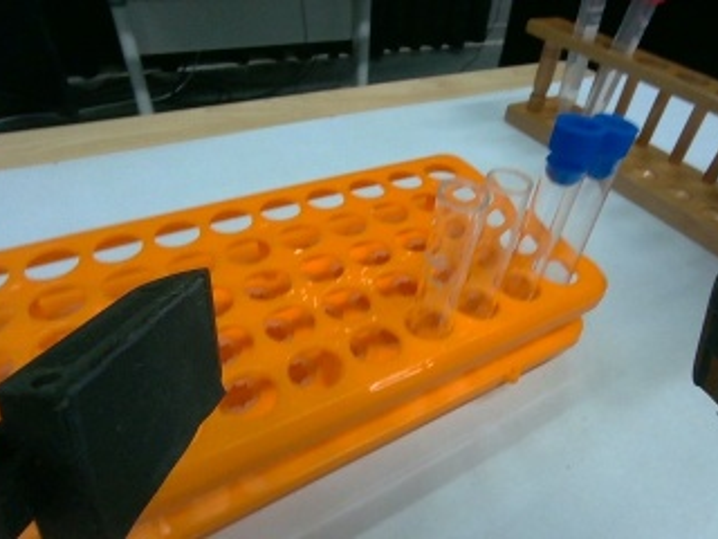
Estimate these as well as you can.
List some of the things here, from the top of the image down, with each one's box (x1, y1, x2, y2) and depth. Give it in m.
1. clear test tube: [559, 0, 606, 112], 0.401 m
2. clear test tube: [583, 0, 662, 115], 0.362 m
3. clear test tube: [543, 115, 637, 281], 0.165 m
4. clear test tube: [458, 168, 536, 319], 0.158 m
5. clear test tube: [406, 177, 489, 339], 0.156 m

